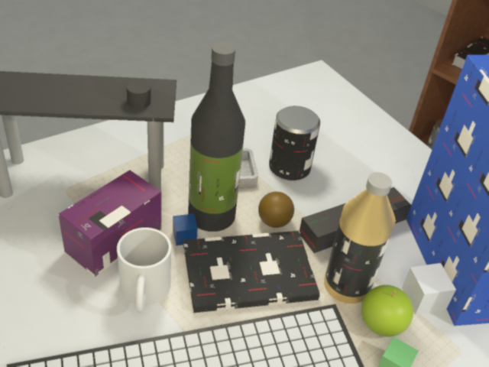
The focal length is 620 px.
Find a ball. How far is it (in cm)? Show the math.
Location: (276, 209)
Edges: (260, 217), (292, 201)
Size in pixels = sqrt((292 - 260)**2 + (217 - 201)**2) = 36 px
Actual size ~ 5.5 cm
Depth = focal length * actual size / size in pixels = 620 * 5.5 / 36 = 94.7 cm
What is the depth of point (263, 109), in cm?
121.2
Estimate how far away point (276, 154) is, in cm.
104.2
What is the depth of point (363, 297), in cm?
88.6
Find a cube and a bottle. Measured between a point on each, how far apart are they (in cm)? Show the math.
Cube: at (429, 288), depth ~ 85.8 cm
Bottle: at (361, 241), depth ~ 80.1 cm
Offset in the image plane ~ 12.5 cm
Depth offset = 85.8 - 80.1 = 5.7 cm
Total distance = sqrt(offset in the image plane**2 + depth offset**2) = sqrt(12.5**2 + 5.7**2) = 13.7 cm
